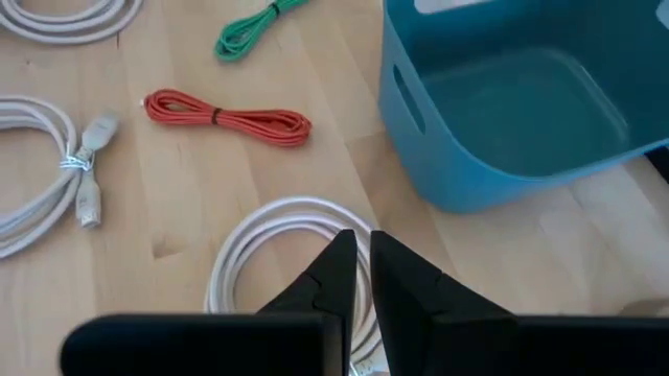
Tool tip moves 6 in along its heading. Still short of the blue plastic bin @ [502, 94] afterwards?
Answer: yes
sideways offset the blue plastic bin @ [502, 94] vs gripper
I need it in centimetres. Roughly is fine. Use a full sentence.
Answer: To be in line with the blue plastic bin @ [502, 94], the fingertips should slide 16 cm to the right.
